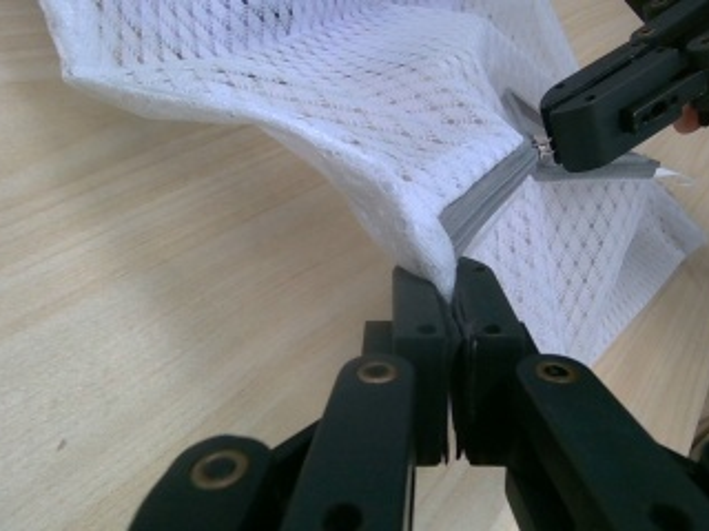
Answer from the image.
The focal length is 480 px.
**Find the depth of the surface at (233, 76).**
About 6.5 in.

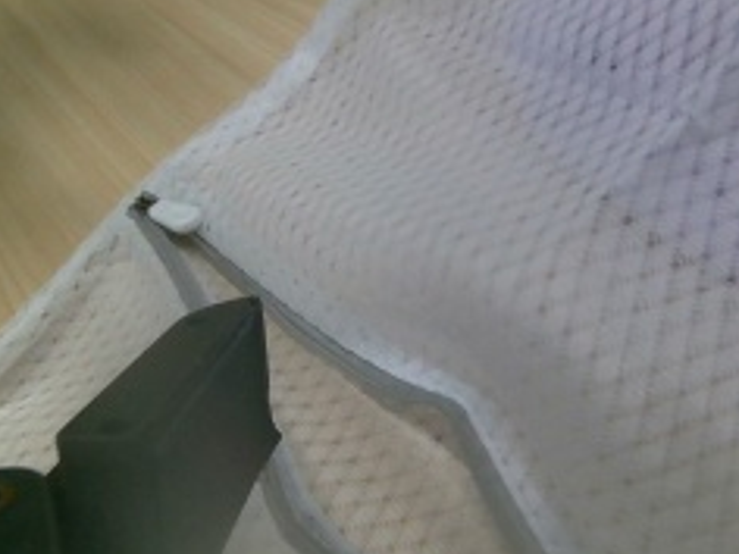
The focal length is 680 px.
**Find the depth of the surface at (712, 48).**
About 6.5 in.

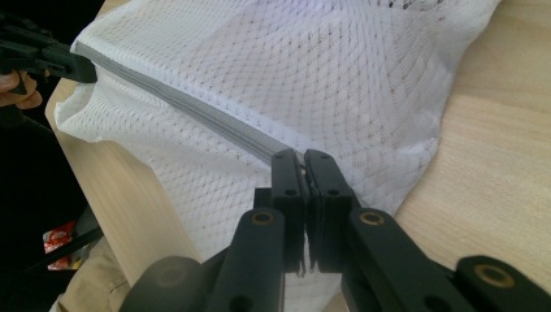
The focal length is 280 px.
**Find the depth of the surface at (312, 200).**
About 3.2 in.

